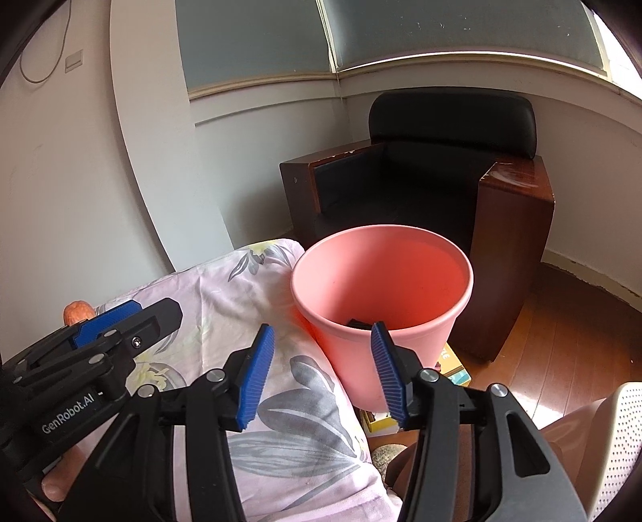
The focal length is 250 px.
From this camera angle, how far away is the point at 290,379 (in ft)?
0.72

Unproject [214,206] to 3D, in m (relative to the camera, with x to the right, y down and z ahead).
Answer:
(-0.431, -0.231, 0.900)

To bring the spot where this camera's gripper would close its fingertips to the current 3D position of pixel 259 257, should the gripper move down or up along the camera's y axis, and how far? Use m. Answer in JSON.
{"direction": "up", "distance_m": 0.049}

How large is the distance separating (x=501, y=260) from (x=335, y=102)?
54.65 inches

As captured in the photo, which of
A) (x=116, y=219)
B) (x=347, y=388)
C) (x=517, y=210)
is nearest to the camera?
(x=347, y=388)

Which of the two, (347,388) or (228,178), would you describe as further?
(228,178)

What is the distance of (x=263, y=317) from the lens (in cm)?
29.7

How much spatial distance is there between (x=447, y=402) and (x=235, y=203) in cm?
128.8

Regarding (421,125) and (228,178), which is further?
(228,178)

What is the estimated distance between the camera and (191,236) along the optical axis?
2.887ft

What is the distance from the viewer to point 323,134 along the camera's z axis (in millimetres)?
1375

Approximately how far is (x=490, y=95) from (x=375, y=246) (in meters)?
0.92

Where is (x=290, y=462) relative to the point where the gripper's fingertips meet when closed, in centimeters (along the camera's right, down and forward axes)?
(-2.7, 12.2, 2.0)

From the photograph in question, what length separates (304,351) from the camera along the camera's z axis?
0.24 m

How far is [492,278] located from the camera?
0.49m

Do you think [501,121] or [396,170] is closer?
[501,121]

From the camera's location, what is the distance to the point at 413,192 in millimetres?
929

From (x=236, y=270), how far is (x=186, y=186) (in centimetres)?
61.5

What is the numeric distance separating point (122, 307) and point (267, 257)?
28.1 cm

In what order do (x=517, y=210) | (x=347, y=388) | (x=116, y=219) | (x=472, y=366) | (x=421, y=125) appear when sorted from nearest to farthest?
1. (x=347, y=388)
2. (x=517, y=210)
3. (x=472, y=366)
4. (x=116, y=219)
5. (x=421, y=125)

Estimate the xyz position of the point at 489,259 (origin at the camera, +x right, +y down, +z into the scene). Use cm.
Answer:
(38.6, -1.1, 47.5)

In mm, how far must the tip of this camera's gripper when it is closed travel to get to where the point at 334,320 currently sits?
303

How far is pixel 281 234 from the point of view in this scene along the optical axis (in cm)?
144.9

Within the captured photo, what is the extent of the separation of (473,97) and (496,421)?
112.8 cm

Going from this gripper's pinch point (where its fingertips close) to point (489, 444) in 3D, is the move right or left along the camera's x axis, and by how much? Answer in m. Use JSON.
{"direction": "right", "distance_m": 0.049}

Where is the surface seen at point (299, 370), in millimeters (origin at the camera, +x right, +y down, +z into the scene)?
(-22, 102, 224)

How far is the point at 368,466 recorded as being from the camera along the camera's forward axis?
5.47 inches
